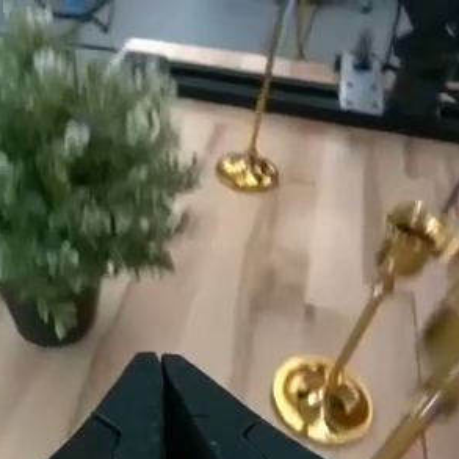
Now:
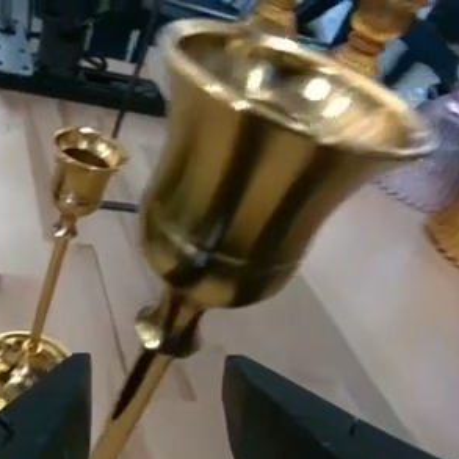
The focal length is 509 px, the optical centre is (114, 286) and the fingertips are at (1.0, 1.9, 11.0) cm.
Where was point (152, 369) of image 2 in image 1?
[407, 425]
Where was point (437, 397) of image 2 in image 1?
out of view
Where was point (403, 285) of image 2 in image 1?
out of view
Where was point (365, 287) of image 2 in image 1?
out of view
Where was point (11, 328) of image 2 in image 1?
[317, 355]
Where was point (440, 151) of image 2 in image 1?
out of view
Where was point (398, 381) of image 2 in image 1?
out of view
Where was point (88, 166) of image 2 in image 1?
[414, 239]
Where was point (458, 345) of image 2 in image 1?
out of view
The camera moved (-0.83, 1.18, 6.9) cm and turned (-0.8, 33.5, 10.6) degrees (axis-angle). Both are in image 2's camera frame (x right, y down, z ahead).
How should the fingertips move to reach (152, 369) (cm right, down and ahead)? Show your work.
Match in image 1: (407, 425)
Lens distortion: too large to triangulate
Depth by eye ≈ 8.8 cm
Right of the camera = (x − centre x) × depth / focal length = (152 − 114) × 8.8 / 509 = 0.7 cm
Down from the camera = (y − centre y) × depth / focal length = (369 − 286) × 8.8 / 509 = 1.4 cm
Offset = (right, down, depth) − fingertips = (0.7, 1.4, 8.8) − (1.0, 1.9, 11.0) = (-0.3, -0.5, -2.2) cm
Between the fingers? maybe
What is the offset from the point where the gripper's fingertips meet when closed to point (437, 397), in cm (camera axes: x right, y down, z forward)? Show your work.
Match in image 1: out of view, so can't triangulate
Depth by eye ≈ 16.9 cm
Right of the camera ≈ 10.9 cm
Down from the camera ≈ 3.7 cm
Offset = (right, down, depth) − fingertips = (10.9, 3.7, 16.9) − (1.0, 1.9, 11.0) = (9.9, 1.8, 5.9) cm
Between the fingers? no
